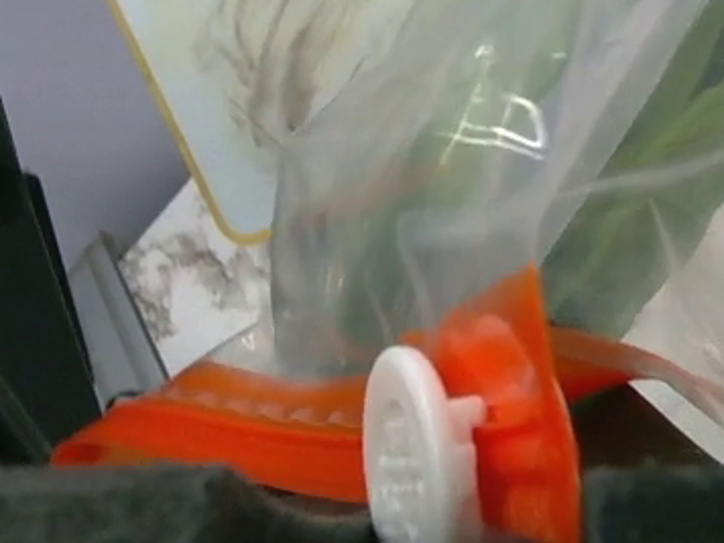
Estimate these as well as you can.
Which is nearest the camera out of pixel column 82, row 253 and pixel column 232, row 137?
pixel column 232, row 137

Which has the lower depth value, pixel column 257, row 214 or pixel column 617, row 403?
pixel column 617, row 403

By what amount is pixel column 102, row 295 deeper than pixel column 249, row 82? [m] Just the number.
0.186

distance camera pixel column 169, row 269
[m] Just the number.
0.668

